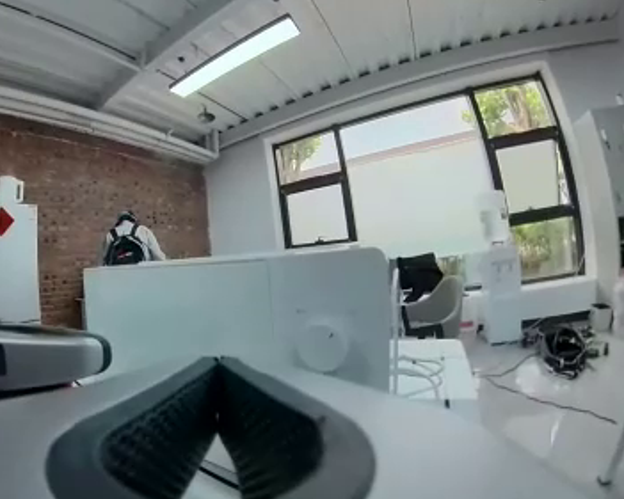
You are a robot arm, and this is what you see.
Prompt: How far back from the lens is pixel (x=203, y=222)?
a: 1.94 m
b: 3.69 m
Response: b

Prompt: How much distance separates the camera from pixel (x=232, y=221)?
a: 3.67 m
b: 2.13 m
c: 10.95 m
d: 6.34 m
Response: a

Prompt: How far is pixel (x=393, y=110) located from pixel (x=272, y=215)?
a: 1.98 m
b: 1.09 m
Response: a

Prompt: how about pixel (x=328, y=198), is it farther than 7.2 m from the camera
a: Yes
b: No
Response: b

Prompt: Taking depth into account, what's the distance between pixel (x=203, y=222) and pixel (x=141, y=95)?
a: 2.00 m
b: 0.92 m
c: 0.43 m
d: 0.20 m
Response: a

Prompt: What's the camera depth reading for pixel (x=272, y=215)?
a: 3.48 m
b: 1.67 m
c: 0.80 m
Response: a

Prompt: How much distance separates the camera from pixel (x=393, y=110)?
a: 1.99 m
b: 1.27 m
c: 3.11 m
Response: c

